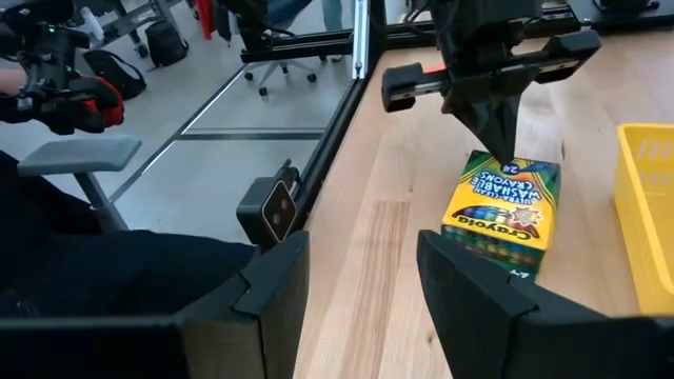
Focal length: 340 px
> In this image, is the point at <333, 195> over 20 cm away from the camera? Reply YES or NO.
YES
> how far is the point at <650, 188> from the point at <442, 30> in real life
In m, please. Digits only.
0.209
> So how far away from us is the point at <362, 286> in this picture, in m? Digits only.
0.264
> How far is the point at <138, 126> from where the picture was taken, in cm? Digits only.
258.5
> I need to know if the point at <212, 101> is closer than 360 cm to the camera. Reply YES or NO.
YES
